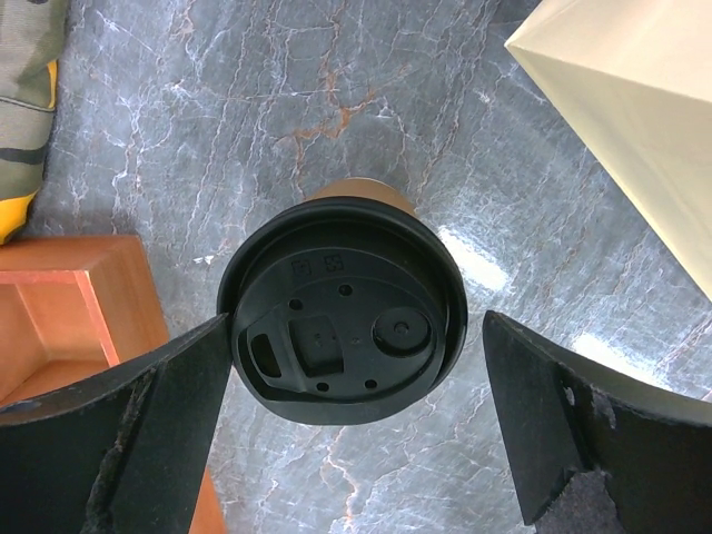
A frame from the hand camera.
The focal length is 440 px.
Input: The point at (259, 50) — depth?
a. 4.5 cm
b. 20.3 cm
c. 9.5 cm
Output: b. 20.3 cm
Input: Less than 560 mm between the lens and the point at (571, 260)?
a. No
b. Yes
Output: b. Yes
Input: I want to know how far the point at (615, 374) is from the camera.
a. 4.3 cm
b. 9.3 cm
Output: b. 9.3 cm
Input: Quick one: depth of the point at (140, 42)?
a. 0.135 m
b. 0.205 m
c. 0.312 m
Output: b. 0.205 m
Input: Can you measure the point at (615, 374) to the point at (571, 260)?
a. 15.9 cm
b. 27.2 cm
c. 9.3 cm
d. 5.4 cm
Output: a. 15.9 cm
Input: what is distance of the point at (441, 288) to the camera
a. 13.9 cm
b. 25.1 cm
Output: a. 13.9 cm
